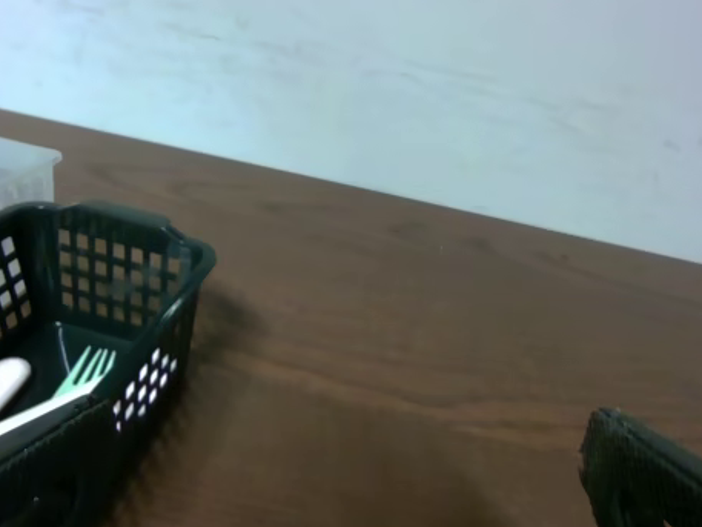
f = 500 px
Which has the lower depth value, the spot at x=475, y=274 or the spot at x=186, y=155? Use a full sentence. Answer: Between the spot at x=475, y=274 and the spot at x=186, y=155, the one closer to the camera is the spot at x=475, y=274.
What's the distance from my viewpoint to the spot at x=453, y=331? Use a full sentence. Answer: Relative to the camera, the spot at x=453, y=331 sits at a depth of 40.6 centimeters.
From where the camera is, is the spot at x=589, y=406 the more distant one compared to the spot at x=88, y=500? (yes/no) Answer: Yes
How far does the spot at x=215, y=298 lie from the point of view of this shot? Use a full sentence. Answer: From the viewpoint of this photo, the spot at x=215, y=298 is 38.9 centimeters away.
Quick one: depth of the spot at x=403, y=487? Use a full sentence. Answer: The spot at x=403, y=487 lies at roughly 27.7 centimeters from the camera.
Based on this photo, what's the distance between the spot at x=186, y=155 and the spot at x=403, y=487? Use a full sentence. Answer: Taking depth into account, the spot at x=186, y=155 and the spot at x=403, y=487 are 48.0 centimeters apart.
